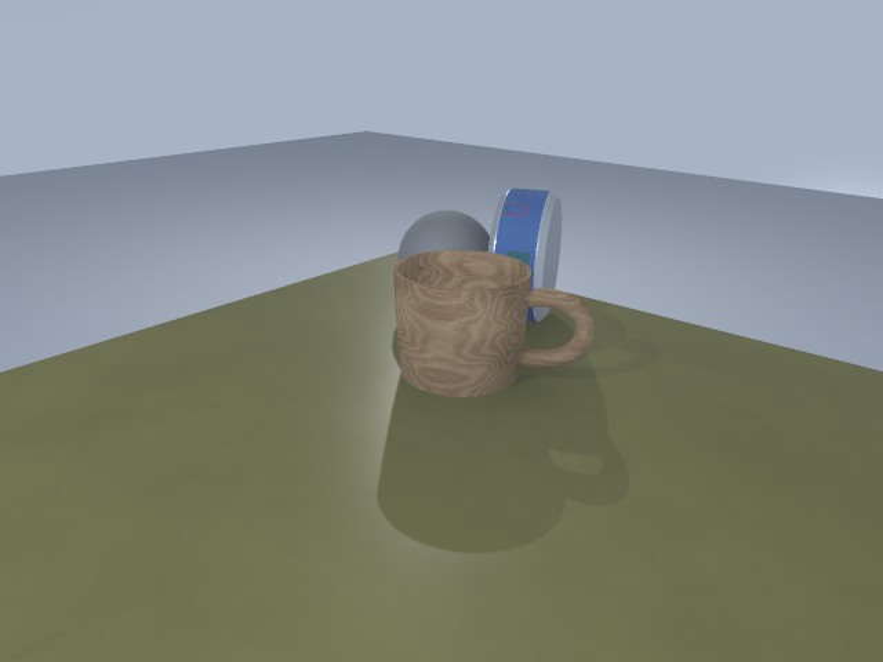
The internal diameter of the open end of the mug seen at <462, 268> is 6.9 centimeters.
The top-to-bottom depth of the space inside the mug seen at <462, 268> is 5.2 centimeters.
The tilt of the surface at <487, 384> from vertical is 6°.
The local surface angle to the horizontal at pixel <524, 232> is 55°.
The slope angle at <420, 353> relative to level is 85°.
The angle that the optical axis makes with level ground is 22°.
